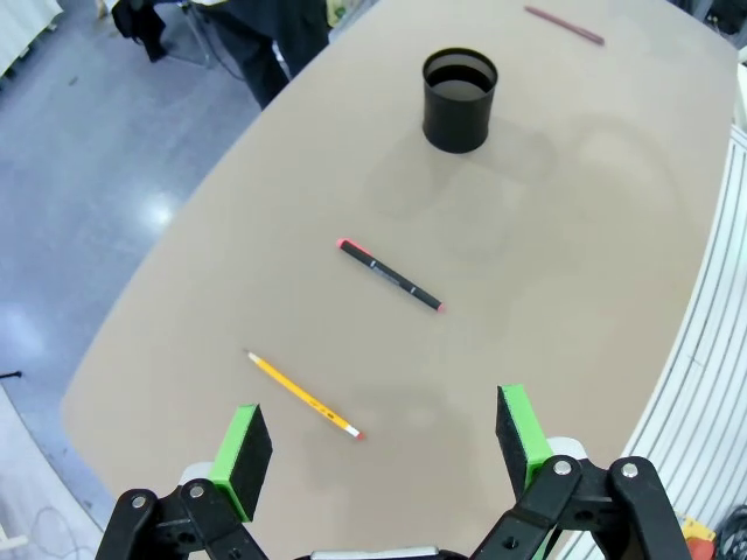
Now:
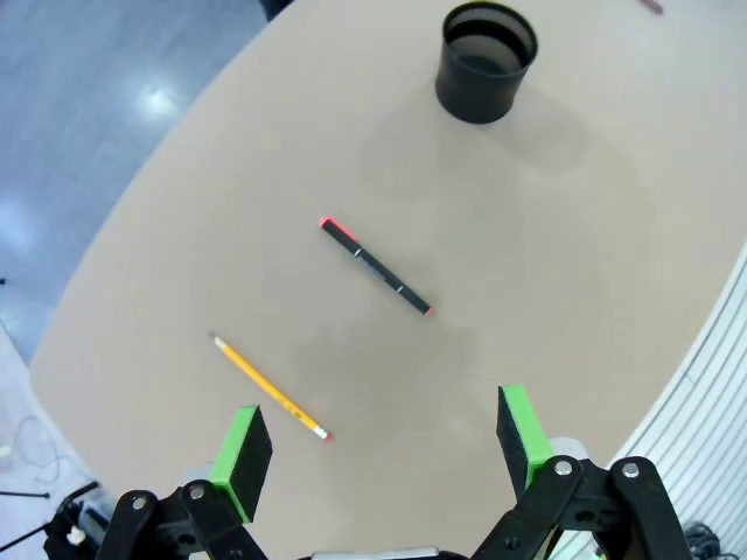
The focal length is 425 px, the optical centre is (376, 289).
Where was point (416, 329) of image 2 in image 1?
[429, 325]
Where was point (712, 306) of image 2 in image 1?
[696, 273]
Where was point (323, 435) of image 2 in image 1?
[355, 434]
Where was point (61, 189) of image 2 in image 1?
[77, 284]
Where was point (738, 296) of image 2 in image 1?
[727, 281]
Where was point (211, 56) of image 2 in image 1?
[217, 157]
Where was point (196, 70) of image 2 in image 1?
[204, 170]
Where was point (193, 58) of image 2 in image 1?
[200, 159]
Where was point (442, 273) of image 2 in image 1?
[448, 274]
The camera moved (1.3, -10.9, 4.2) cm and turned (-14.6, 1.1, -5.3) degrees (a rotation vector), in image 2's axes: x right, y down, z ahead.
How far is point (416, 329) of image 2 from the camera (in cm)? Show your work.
Match in image 1: (429, 325)
Lens distortion: small
Without the rotation = (429, 325) rotated by (14.6, -1.1, 5.3) degrees = (423, 221)
Parallax in y = 221 − 329 = -108 px
Pixels from centre = 221 − 289 = -68 px
Depth = (focal length × move down − pixels from centre × move ahead) / parallax = (425 × (-10.9) − (-68) × 4.2) / (-108) = (-4632.5 − (-285.6)) / (-108) = -4346.9 / (-108) = 40.2 cm
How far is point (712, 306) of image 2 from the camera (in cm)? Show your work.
Match in image 1: (696, 273)
Lens distortion: too large to triangulate
Depth ≈ 37.3 cm
